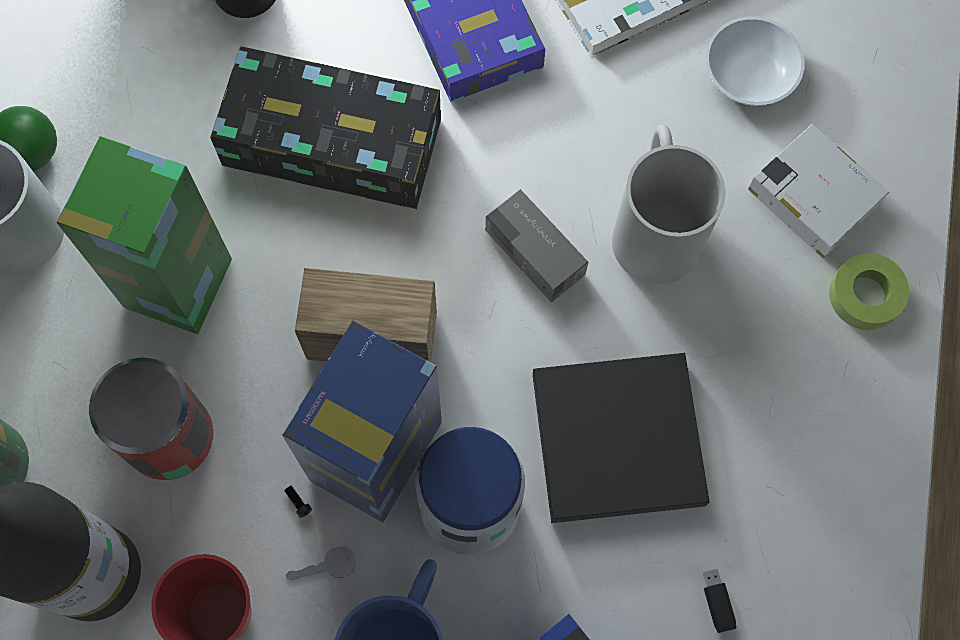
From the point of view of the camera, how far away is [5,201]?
114.9 cm

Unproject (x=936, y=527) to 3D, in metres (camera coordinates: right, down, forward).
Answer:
(0.619, 0.281, 1.804)

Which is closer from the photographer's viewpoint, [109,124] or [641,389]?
[641,389]

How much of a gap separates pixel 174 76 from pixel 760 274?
21.51 inches

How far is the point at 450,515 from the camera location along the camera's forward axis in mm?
948

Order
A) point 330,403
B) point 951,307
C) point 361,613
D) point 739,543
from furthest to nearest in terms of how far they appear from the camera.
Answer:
point 951,307 → point 739,543 → point 361,613 → point 330,403

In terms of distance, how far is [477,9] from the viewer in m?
1.175

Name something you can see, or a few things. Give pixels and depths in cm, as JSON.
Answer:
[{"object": "block", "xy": [367, 305], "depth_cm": 104.1}, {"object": "plug", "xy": [718, 602], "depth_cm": 104.5}]

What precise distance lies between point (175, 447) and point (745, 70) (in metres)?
0.598

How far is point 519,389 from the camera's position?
1.106 metres

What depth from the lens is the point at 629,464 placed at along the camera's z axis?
1.067 metres

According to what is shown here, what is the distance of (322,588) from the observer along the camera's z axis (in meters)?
1.055

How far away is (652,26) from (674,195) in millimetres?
177

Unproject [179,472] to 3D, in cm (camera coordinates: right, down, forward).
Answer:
(-24.0, 12.2, 106.1)

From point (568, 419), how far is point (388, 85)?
32.0cm

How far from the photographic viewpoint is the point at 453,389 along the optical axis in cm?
110.6

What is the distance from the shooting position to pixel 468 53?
3.811 ft

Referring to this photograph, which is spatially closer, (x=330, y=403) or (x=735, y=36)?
(x=330, y=403)
